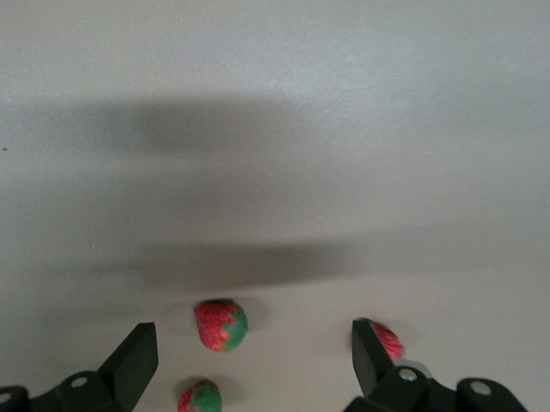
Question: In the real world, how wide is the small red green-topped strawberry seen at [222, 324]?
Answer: My estimate is 3.2 centimetres.

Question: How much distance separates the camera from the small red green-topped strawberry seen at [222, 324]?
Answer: Its depth is about 21.9 centimetres.

